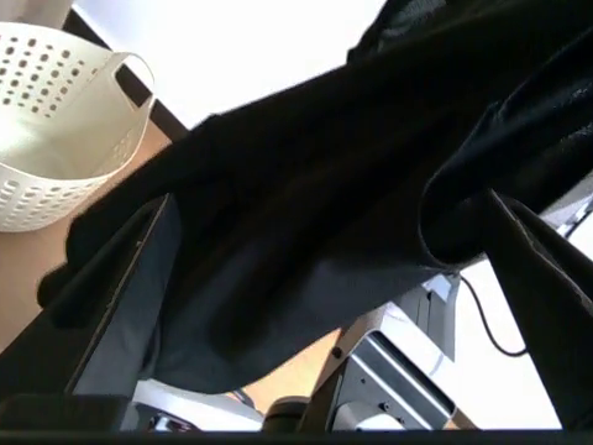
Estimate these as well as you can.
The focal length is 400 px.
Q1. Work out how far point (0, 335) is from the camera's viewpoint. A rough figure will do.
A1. 87 centimetres

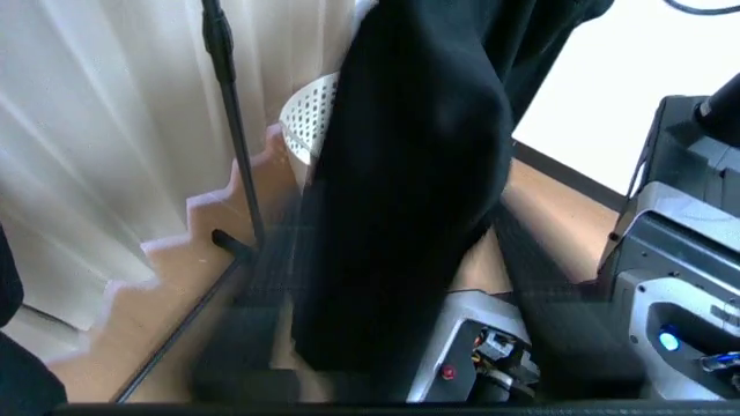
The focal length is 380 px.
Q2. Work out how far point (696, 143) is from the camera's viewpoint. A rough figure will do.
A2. 50 centimetres

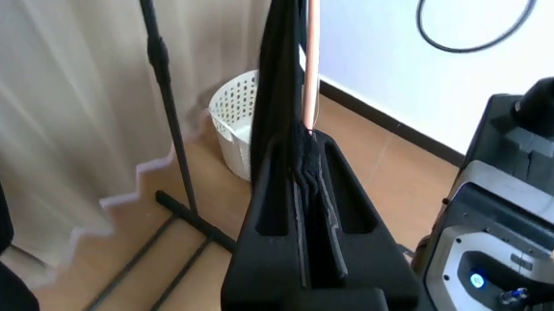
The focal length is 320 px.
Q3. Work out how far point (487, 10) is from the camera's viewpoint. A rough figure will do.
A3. 105 centimetres

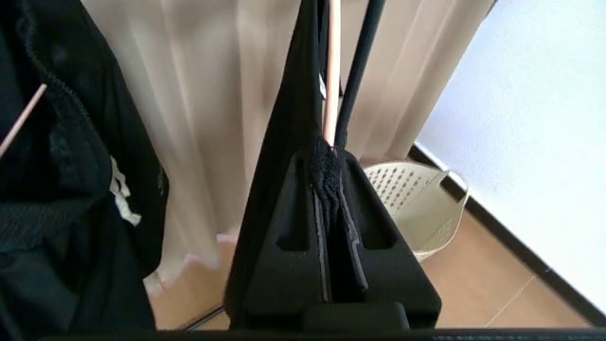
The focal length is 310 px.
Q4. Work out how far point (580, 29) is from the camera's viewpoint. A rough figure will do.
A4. 84 centimetres

